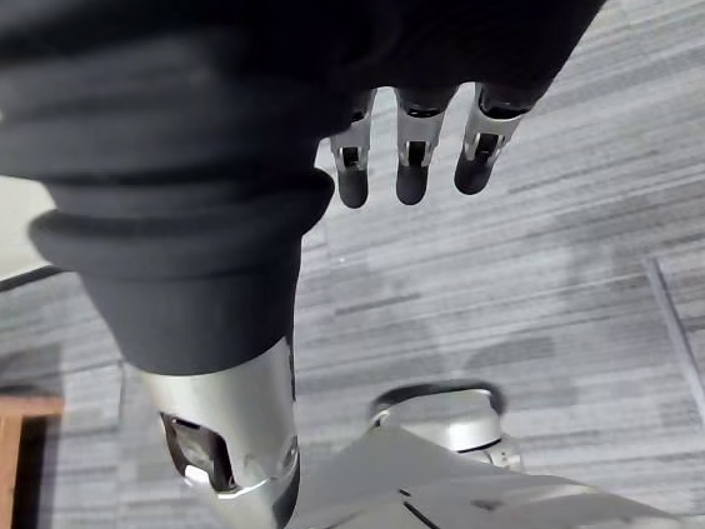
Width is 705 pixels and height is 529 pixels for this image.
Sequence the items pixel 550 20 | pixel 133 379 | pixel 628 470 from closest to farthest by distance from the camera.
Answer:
pixel 550 20, pixel 628 470, pixel 133 379

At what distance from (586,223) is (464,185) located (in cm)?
46.7

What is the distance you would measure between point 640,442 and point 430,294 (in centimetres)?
31.4

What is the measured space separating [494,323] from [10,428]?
925 millimetres

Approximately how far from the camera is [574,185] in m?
0.561

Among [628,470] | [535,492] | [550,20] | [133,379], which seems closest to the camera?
[550,20]

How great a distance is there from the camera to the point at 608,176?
55.0 centimetres

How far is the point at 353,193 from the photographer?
18.2 centimetres

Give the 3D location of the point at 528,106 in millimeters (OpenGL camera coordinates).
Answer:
(54, 49, -118)

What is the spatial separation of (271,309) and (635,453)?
0.550 metres

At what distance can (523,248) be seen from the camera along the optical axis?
1.822ft

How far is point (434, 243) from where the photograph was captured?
1.983 feet

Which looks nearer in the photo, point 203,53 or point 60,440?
point 203,53

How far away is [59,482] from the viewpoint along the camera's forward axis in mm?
691

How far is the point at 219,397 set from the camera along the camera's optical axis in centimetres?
7.2

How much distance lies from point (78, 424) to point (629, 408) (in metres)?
0.917

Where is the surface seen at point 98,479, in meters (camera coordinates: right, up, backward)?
(-0.454, -0.385, -0.664)

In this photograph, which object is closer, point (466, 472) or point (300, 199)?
point (300, 199)

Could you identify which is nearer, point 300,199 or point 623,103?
point 300,199

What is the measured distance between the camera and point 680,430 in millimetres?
427

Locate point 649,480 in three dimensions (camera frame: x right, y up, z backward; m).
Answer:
(0.346, -0.252, -0.420)

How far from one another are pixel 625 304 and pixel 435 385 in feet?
0.896

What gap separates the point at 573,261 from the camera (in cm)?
52.7
